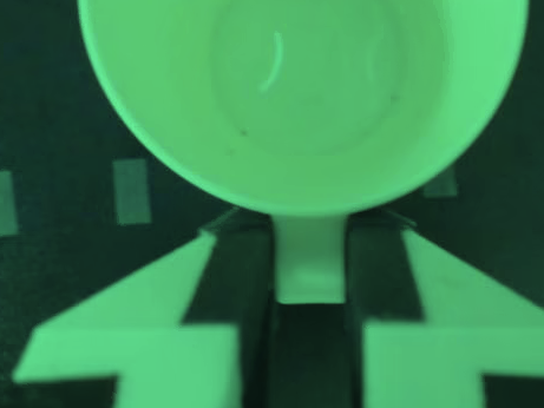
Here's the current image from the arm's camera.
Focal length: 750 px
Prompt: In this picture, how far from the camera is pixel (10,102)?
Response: roughly 22.3 centimetres

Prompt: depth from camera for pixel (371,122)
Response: roughly 21.3 centimetres

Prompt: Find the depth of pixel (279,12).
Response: roughly 21.5 centimetres

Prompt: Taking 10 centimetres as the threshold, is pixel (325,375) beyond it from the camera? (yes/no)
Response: yes

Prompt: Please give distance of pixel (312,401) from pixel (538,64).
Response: roughly 11.9 centimetres

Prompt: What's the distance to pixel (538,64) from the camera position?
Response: roughly 21.5 centimetres

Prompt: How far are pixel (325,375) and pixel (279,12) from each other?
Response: roughly 10.7 centimetres

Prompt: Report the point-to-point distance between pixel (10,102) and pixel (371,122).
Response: roughly 10.5 centimetres

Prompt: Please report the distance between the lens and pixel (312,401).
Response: roughly 22.4 centimetres

